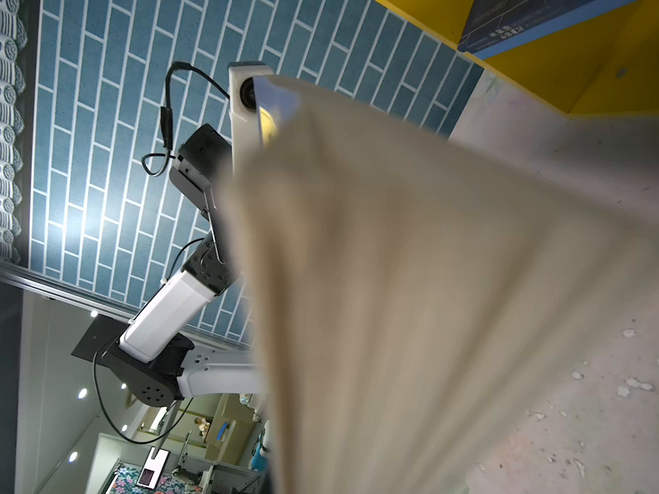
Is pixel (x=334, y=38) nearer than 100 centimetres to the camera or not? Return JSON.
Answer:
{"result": true}
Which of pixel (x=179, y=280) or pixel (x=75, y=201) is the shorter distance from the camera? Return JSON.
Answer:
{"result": "pixel (x=179, y=280)"}
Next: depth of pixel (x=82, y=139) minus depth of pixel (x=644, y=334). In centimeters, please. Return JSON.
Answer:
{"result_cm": 37.2}
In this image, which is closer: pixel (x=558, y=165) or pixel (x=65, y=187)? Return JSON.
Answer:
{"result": "pixel (x=558, y=165)"}
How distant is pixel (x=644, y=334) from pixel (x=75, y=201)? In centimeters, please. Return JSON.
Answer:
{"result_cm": 93.8}
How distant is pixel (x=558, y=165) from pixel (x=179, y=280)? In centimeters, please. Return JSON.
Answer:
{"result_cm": 45.1}
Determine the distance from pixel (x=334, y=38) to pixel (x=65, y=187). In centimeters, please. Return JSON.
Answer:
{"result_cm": 67.1}
